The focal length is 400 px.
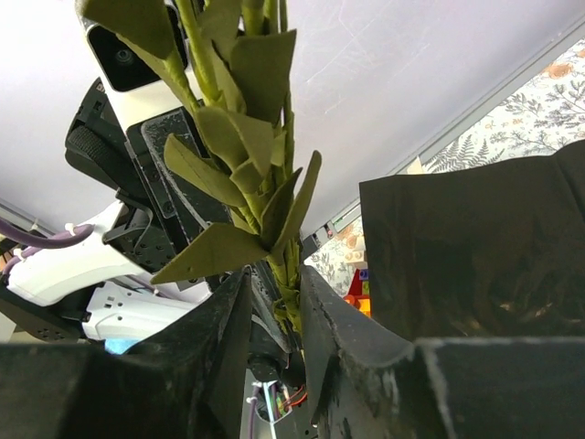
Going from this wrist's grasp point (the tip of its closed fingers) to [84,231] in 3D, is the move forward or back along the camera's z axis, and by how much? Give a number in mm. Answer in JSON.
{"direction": "forward", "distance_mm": 216}

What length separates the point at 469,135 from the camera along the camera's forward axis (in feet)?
2.155

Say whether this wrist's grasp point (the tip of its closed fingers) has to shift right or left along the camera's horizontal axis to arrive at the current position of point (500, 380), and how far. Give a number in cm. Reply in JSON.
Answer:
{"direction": "right", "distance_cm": 2.3}

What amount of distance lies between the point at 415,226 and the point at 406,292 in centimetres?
9.6

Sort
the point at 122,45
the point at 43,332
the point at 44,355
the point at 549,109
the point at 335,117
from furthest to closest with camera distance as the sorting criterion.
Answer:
the point at 335,117, the point at 549,109, the point at 43,332, the point at 122,45, the point at 44,355

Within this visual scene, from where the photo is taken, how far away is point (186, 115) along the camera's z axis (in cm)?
18.9

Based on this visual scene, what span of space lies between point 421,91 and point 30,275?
2.201 ft

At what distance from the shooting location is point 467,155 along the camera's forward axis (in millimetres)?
638

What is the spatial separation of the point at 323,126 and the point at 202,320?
2.182ft

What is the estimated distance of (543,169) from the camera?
1.740ft

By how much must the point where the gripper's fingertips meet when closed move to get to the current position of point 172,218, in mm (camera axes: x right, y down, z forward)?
(-60, -21, 66)

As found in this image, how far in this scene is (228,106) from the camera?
3.58 inches

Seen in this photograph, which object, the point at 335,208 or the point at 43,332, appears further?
the point at 335,208

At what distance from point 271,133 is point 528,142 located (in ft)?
1.961

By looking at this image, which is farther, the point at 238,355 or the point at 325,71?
the point at 325,71

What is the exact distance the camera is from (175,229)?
0.219 m

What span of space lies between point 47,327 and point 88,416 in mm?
506

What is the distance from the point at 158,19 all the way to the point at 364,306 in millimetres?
491

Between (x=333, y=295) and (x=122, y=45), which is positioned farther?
(x=122, y=45)

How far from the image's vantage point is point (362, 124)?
0.738m

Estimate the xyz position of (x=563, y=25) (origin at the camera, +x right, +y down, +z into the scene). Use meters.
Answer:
(0.470, -0.338, 0.703)

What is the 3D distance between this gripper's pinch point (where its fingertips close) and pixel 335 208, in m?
0.694

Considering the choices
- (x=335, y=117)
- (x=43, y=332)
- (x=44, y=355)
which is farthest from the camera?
(x=335, y=117)

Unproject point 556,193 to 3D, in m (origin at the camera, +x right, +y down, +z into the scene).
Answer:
(0.328, -0.032, 0.502)

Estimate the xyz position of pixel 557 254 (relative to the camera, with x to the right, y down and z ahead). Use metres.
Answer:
(0.303, 0.040, 0.462)

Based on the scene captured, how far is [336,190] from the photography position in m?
0.811

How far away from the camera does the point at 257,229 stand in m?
0.113
